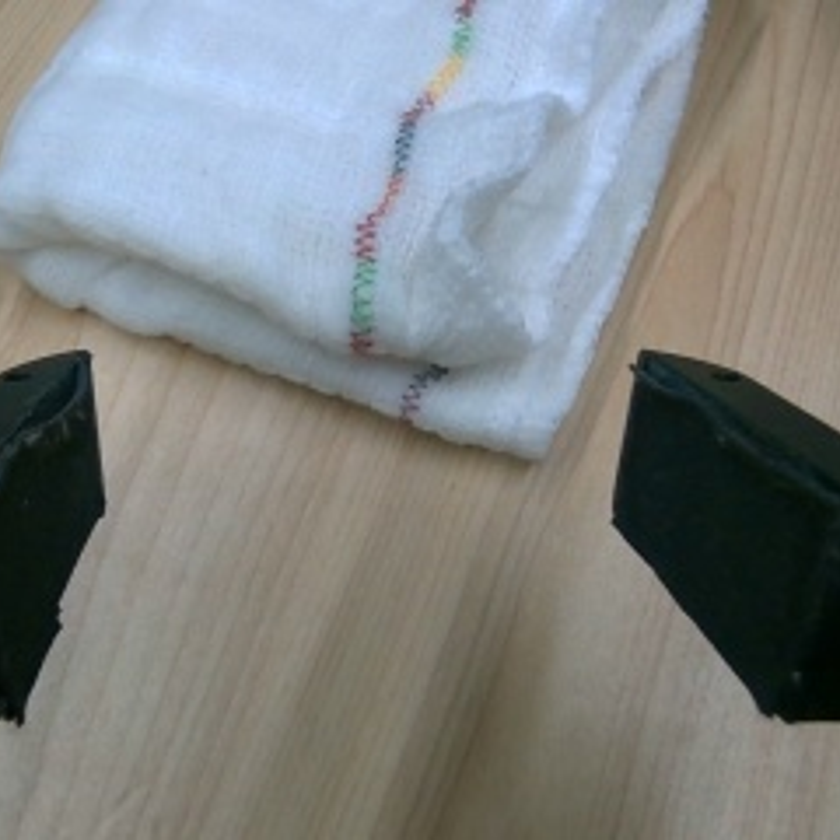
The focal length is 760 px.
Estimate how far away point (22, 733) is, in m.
0.143
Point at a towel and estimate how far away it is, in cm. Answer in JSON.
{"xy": [327, 183], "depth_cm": 14.7}
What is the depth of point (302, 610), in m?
0.144
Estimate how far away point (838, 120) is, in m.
0.170
